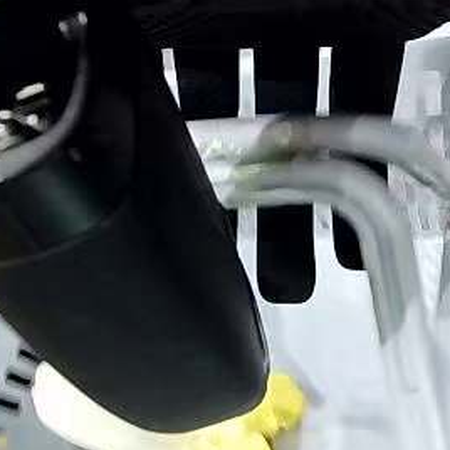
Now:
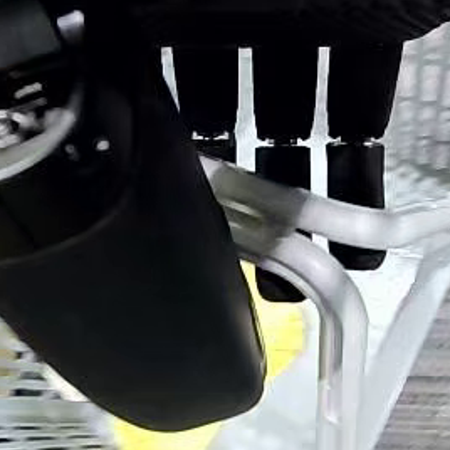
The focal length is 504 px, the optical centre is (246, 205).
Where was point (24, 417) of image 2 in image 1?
hidden
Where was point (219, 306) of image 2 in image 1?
on the gripper
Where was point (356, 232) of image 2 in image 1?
moved
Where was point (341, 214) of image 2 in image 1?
moved
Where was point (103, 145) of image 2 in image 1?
on the gripper
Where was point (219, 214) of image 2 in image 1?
on the gripper
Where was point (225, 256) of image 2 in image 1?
on the gripper
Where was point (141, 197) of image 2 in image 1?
on the gripper
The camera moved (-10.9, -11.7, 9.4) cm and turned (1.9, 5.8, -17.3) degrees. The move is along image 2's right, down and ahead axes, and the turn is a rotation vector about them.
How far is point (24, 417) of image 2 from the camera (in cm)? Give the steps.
Same point in image 1: hidden, so can't triangulate
Depth ~ 37.7 cm
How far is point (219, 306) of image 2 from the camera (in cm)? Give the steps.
Same point in image 1: it moves with the camera, so can't triangulate
Depth ~ 8.4 cm
